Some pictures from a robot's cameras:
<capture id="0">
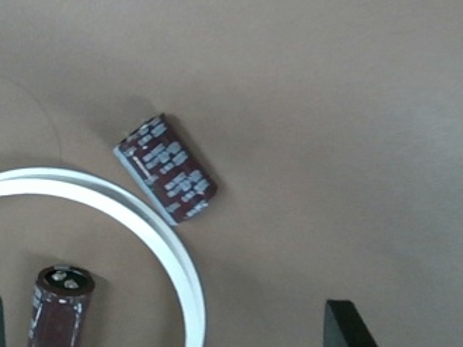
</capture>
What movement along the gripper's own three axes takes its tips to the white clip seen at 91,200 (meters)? left by 0.040 meters, up by 0.018 meters, forward by 0.093 meters
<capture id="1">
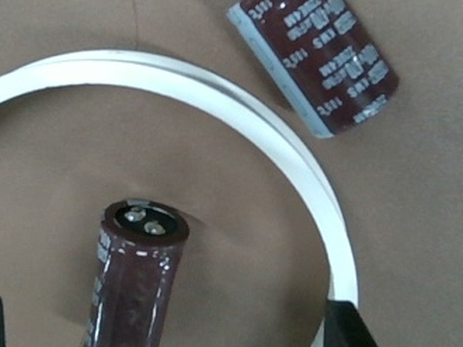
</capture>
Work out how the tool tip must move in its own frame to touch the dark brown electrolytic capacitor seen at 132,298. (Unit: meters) left by 0.011 meters, up by 0.005 meters, forward by 0.011 meters
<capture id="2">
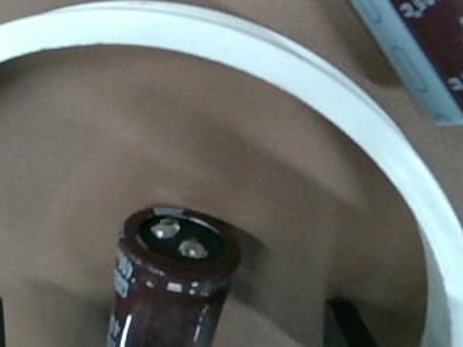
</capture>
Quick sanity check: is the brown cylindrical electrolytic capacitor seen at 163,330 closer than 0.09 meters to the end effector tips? yes
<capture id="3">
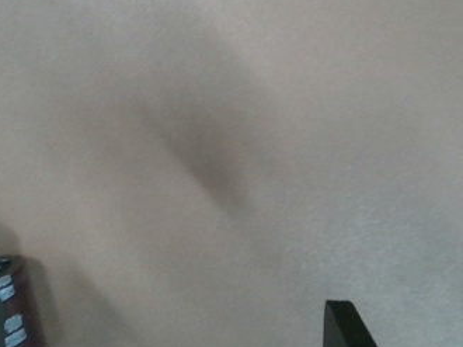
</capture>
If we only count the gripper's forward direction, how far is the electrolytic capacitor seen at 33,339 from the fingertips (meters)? 0.020 meters
